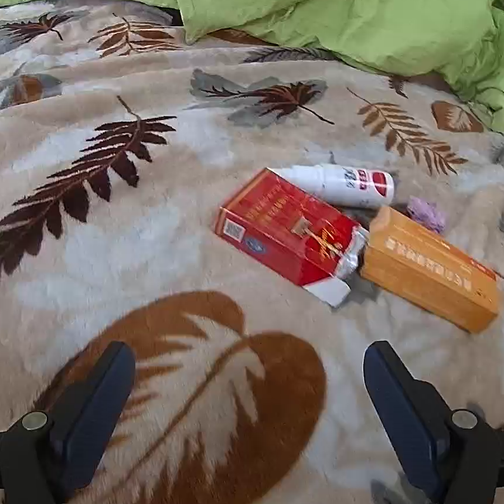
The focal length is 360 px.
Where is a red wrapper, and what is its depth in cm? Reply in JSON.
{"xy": [286, 228], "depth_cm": 21.2}
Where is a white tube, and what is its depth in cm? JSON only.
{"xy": [345, 186], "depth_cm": 24.6}
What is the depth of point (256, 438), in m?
0.145
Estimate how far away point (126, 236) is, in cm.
19.9
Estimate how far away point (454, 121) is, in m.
0.465
